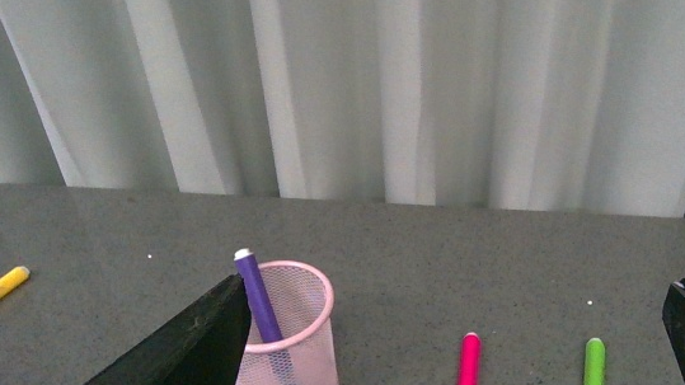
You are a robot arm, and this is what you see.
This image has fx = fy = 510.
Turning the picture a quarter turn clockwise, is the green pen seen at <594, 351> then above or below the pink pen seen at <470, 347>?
Below
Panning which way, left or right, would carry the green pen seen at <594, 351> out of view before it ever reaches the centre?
Left
